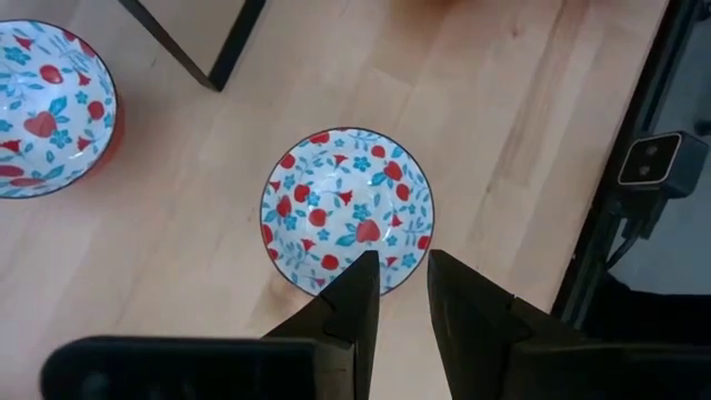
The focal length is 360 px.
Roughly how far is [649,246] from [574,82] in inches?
6.46

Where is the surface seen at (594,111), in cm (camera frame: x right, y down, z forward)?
(22.0, -8.6, 33.1)

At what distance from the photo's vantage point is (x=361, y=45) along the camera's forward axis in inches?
12.40

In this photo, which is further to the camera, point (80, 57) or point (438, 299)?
point (80, 57)

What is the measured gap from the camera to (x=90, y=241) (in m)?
0.286

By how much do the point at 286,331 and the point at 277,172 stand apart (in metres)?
0.198

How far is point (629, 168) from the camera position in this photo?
30.5cm

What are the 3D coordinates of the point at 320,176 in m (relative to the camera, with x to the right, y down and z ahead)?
(-0.030, -0.022, 0.286)

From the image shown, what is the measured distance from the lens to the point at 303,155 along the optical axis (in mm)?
258

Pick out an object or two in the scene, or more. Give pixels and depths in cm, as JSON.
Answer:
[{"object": "floral bowl", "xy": [347, 209], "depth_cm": 29.5}]

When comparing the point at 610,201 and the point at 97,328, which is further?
the point at 610,201

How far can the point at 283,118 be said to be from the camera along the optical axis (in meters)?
0.305

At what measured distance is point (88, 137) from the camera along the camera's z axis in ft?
0.922

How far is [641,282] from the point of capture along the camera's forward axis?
1.053 ft

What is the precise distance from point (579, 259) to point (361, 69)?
0.845 ft

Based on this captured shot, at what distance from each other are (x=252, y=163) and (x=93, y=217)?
134 millimetres

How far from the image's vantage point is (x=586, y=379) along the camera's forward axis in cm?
3.7
